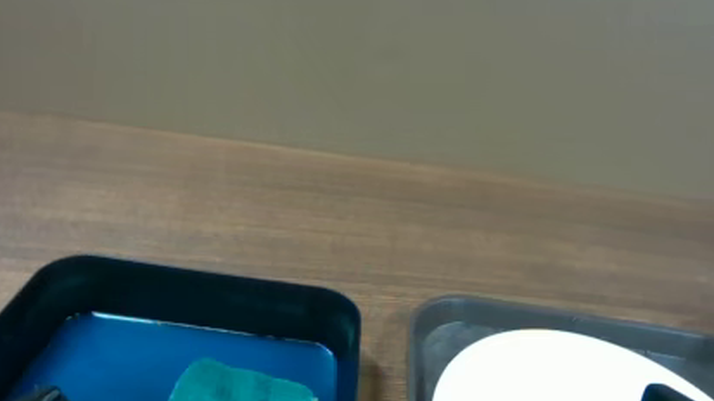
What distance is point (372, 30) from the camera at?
Around 55.5 centimeters.
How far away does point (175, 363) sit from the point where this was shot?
Roughly 31.5 centimeters.
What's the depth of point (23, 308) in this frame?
Around 29.5 centimeters.
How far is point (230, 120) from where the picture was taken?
60.0 centimeters, roughly.
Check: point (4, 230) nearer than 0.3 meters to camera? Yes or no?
no
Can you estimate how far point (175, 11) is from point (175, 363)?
My estimate is 36.5 centimeters.
